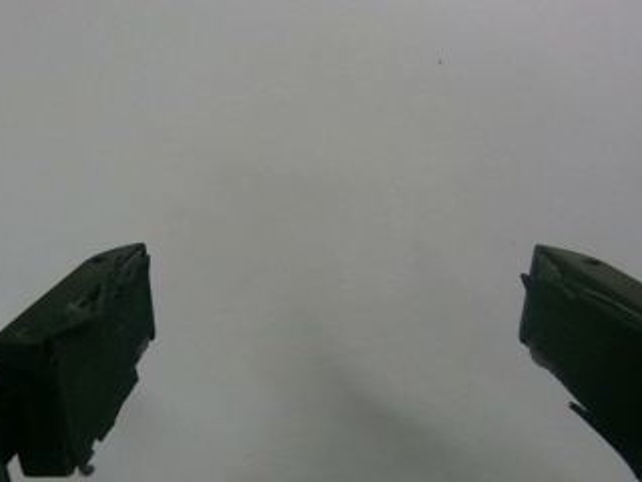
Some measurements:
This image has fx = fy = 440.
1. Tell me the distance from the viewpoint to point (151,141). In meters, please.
0.187 m
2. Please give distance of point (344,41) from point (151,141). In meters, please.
0.125 m
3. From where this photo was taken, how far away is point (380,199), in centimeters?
18.5 cm
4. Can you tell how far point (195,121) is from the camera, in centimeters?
19.6 cm
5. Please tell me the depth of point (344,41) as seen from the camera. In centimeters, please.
24.5 cm
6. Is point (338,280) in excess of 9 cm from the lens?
Yes
